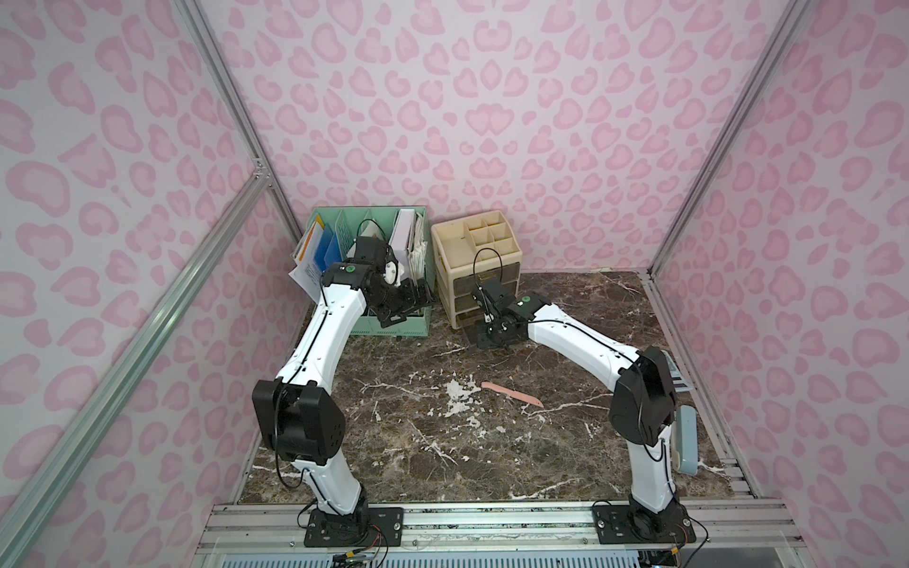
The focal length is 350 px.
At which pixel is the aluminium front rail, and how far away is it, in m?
(227, 528), 0.756 m
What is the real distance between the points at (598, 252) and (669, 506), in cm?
79.9
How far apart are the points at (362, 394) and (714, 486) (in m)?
0.868
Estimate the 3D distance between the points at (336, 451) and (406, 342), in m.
0.555
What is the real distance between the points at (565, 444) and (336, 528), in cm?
53.3
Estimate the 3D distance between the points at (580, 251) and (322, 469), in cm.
101.0
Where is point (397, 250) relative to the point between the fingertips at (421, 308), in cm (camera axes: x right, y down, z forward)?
-7.6, -15.5, 10.0
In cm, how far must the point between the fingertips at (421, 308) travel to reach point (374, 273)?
24.4
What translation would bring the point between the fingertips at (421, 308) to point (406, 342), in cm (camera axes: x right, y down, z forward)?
-7.1, 10.6, 21.0
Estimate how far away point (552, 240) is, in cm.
117.8
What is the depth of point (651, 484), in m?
0.603
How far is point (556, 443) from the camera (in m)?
0.867
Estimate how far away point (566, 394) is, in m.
0.947
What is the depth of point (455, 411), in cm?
91.8
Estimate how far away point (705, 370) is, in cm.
102.6
